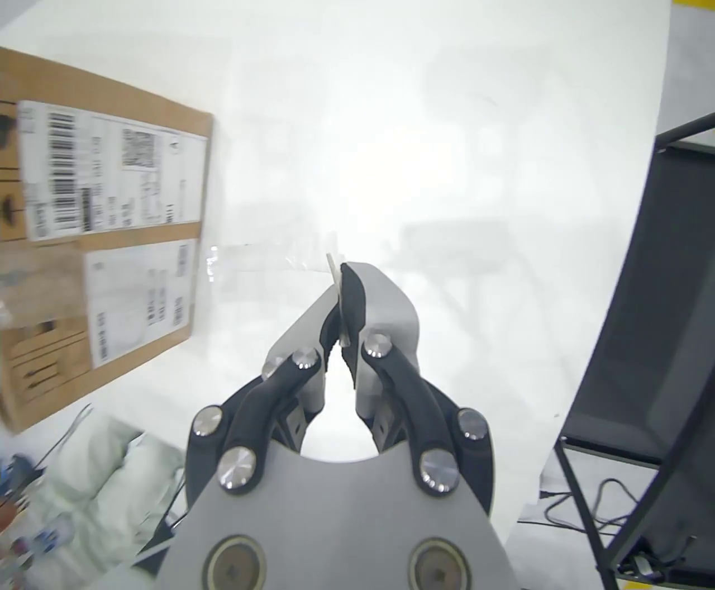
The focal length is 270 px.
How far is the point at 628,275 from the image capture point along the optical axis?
581 millimetres

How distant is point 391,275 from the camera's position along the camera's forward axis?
0.691 feet

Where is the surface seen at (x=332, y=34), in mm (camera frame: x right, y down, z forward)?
(-12, -175, 178)

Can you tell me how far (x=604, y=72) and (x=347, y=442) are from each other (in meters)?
0.357

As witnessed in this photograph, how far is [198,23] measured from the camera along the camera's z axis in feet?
0.675

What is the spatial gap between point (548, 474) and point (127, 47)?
132.8 cm

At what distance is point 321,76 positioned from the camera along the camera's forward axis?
188 millimetres

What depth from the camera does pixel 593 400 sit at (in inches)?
26.49

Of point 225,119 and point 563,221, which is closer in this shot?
point 563,221

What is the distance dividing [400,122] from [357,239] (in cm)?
8.8

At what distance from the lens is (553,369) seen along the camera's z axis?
0.620ft

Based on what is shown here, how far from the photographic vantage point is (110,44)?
0.797 feet

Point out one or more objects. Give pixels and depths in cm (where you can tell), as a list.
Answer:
- box (99,223): 17.1 cm
- thin pale strip (334,272)

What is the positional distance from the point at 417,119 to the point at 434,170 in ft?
0.117

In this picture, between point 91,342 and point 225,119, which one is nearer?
point 91,342

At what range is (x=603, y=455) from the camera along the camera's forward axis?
699 mm

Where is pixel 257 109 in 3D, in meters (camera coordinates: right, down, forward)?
(-0.074, -0.140, 0.209)

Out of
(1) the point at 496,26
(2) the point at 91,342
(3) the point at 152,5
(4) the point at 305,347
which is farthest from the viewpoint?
(3) the point at 152,5
